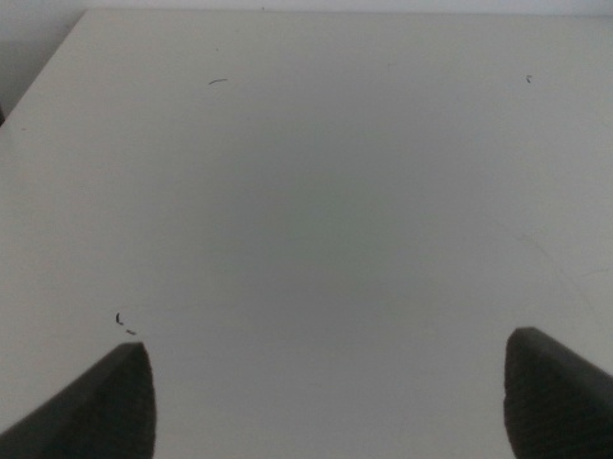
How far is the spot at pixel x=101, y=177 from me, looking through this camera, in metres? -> Approx. 0.360 m
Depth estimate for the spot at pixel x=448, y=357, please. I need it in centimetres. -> Approx. 25.8 cm
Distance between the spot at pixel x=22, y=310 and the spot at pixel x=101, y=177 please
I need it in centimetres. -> Approx. 10.9 cm
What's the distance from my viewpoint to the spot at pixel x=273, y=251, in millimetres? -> Approx. 310 mm
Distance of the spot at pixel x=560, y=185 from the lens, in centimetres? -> Approx. 35.8 cm
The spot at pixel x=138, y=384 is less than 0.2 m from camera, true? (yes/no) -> Yes
